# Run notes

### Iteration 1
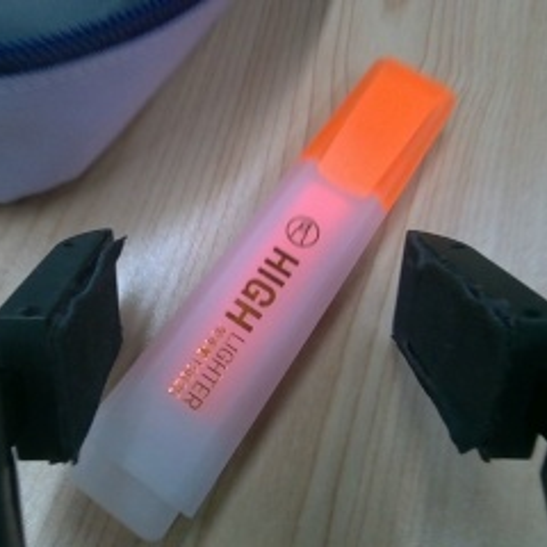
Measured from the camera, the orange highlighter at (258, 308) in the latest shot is 4in away.

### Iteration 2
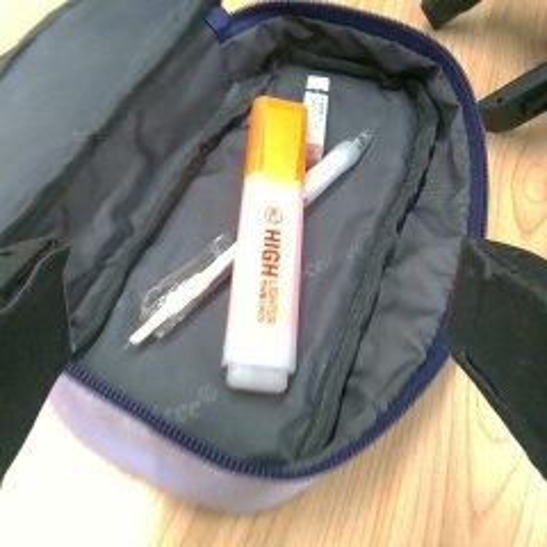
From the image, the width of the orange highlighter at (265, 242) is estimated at 1in.
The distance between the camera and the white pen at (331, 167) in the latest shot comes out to 9in.
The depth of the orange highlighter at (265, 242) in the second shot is 7in.
